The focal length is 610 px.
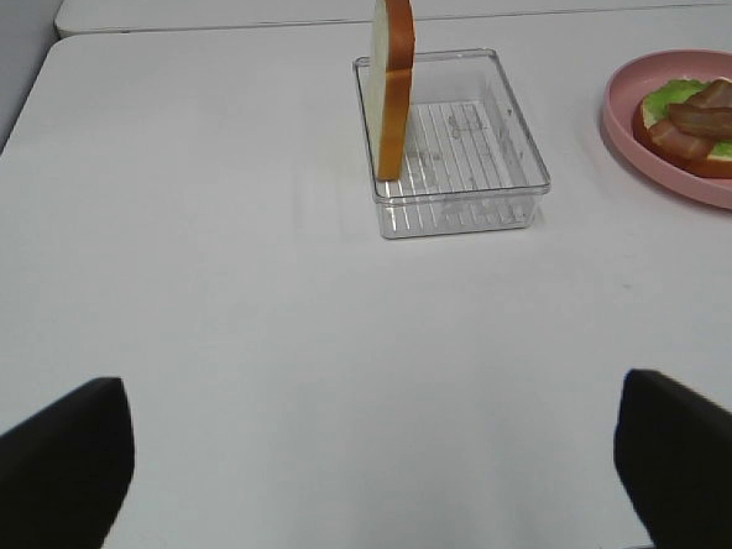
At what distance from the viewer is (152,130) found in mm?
573

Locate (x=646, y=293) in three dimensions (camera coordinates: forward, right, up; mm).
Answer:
(451, 206, -14)

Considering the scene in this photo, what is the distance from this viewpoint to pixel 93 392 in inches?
4.25

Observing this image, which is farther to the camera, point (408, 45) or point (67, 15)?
point (67, 15)

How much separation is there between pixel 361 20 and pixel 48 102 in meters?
0.342

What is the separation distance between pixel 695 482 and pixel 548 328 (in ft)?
1.129

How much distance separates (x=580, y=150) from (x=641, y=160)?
57 millimetres

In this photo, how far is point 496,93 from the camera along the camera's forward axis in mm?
560

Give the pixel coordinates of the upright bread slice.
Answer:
[391,79]

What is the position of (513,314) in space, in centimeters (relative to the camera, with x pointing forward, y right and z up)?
(44.0, 10.6, -2.9)

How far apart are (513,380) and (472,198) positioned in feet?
0.446

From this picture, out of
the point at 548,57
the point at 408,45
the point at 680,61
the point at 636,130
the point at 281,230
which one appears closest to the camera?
the point at 408,45

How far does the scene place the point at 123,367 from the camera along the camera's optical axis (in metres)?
0.415

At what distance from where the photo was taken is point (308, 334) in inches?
16.94

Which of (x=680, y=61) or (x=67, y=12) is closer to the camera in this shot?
(x=680, y=61)

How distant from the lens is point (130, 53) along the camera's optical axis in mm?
652

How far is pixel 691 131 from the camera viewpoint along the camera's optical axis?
0.507m

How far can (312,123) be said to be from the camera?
57.9cm
